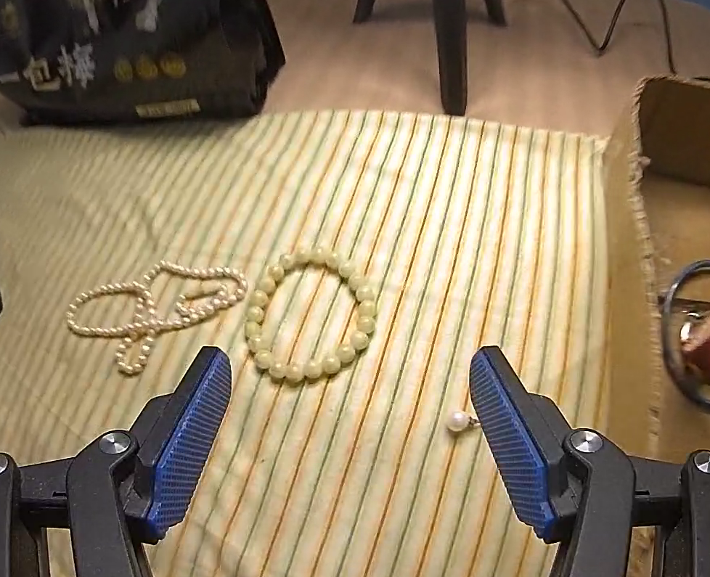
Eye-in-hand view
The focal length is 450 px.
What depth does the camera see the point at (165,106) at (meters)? 0.243 m
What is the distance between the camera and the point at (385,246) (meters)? 0.205 m
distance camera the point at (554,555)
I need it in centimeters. 13.8 cm
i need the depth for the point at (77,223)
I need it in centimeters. 23.2 cm
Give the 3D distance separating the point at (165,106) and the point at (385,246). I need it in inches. 6.5 in
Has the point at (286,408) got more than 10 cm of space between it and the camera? yes
